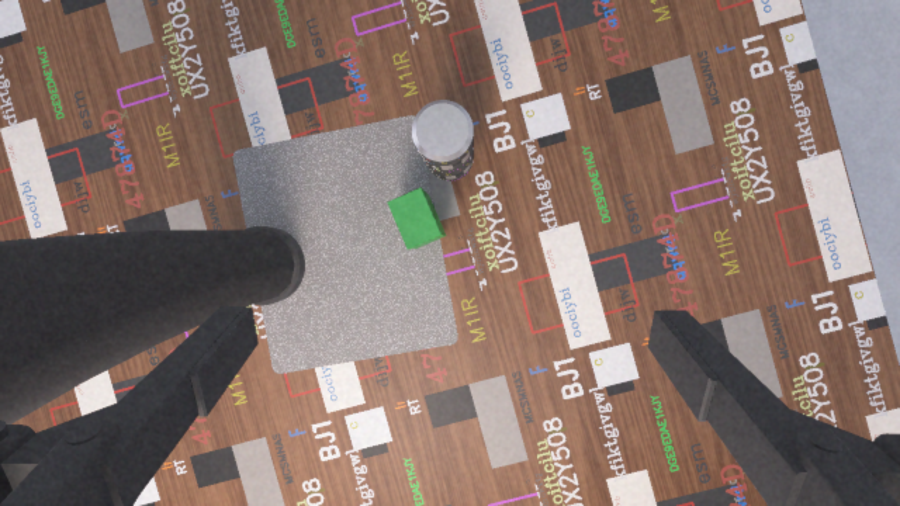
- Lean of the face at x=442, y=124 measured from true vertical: 90 deg
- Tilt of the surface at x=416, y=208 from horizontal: 0 deg
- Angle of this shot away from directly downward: 3 deg
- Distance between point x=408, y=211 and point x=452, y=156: 80 millimeters
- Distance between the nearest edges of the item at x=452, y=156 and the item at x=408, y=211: 22 millimeters
